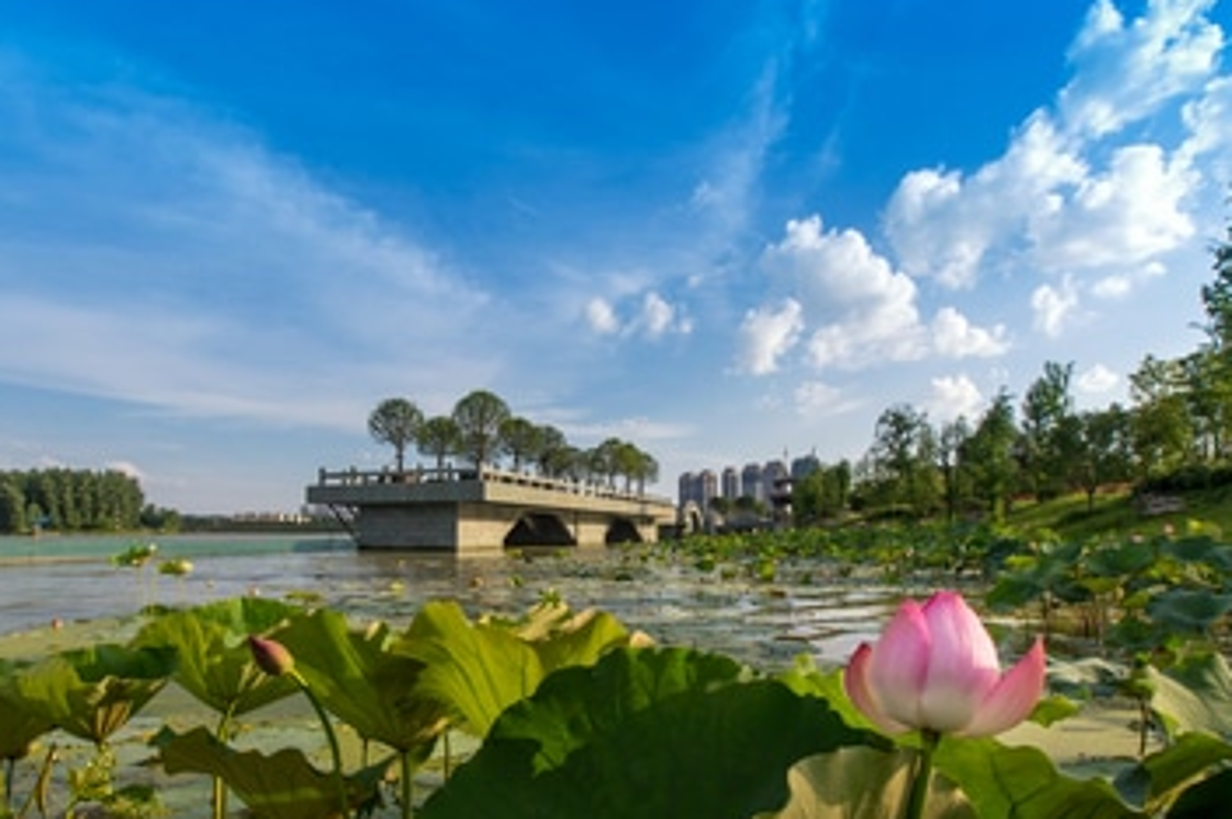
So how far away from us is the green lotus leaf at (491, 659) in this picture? 1.027 m.
